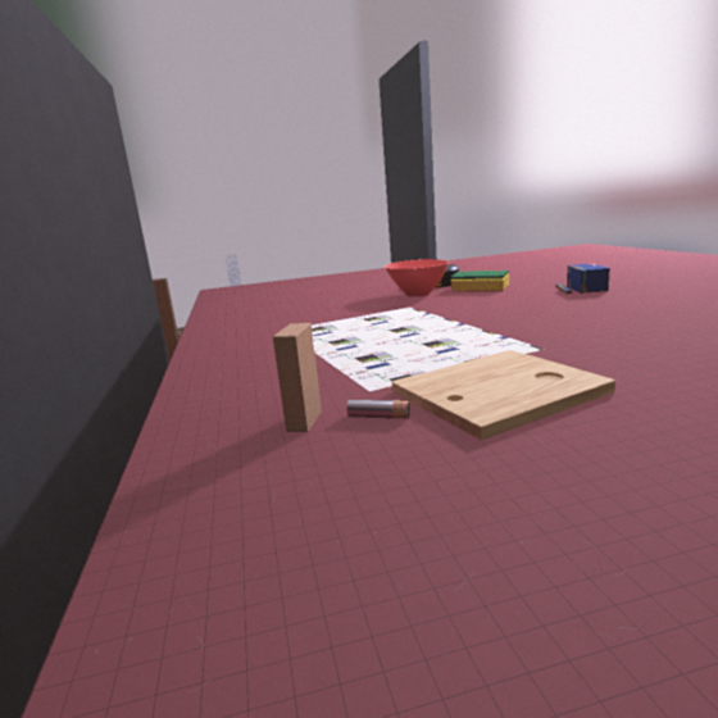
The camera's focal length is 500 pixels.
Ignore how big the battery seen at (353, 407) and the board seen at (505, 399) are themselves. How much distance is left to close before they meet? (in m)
0.015
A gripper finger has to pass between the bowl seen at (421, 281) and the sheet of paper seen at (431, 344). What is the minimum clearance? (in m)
0.071
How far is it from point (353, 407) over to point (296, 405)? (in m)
0.047
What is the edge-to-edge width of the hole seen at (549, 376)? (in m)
0.024
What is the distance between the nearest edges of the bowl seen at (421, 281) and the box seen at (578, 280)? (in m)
0.197
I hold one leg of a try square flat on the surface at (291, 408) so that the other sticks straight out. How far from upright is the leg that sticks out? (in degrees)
90
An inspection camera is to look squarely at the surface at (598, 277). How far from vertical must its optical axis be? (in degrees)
90
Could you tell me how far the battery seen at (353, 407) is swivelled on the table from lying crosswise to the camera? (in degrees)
15
